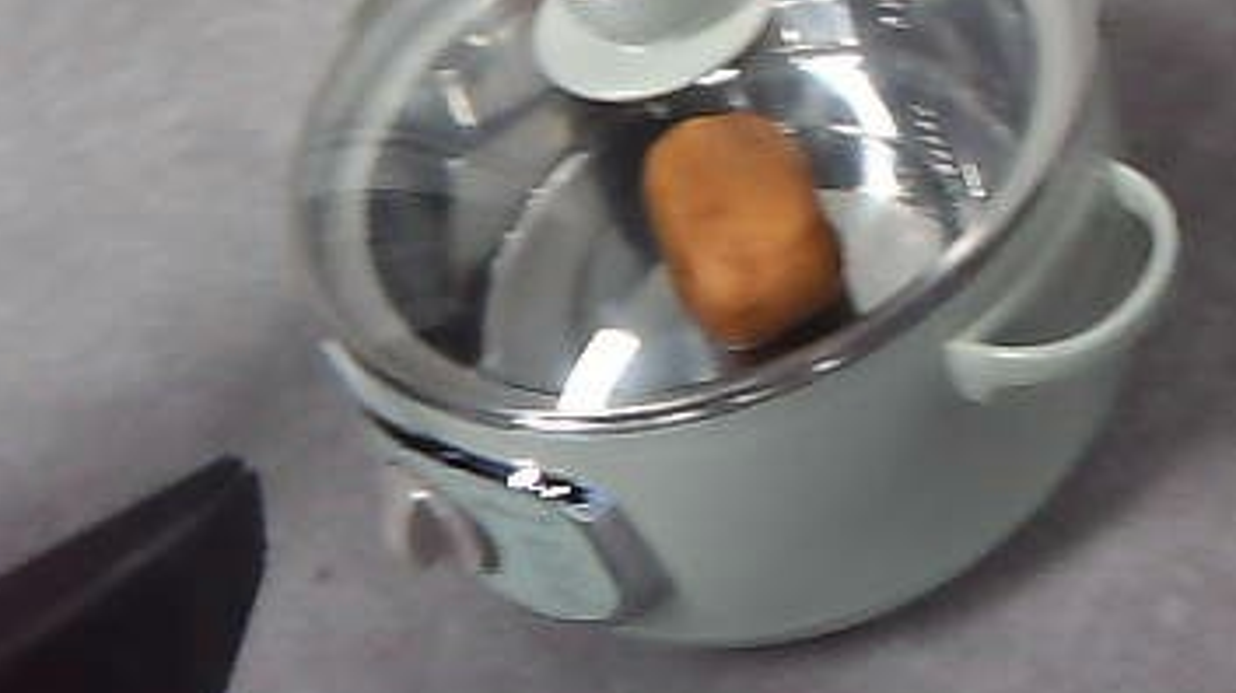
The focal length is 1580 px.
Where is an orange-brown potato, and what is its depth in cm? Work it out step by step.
Pixel: (730, 197)
Edge pixels: (666, 254), (817, 197)
Size in the image = sqrt((817 - 666)**2 + (254 - 197)**2) = 161 px
Real size ~ 4.9 cm
Depth = focal length * real size / size in the image = 1580 * 4.9 / 161 = 48.1 cm
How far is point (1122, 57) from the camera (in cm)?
61.5
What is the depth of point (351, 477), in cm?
56.0
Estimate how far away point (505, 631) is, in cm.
50.5
